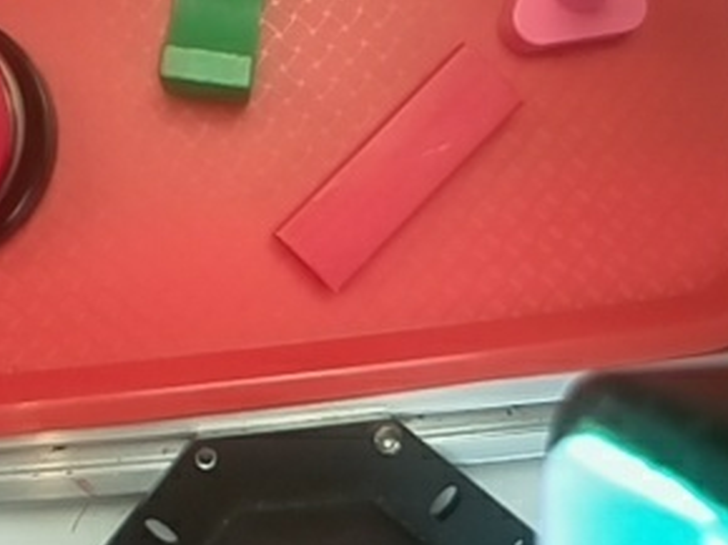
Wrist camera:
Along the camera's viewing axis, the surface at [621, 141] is 31.8 cm out.
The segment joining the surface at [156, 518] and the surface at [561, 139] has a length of 19.7 cm.
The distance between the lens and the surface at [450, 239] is 31.0 cm.
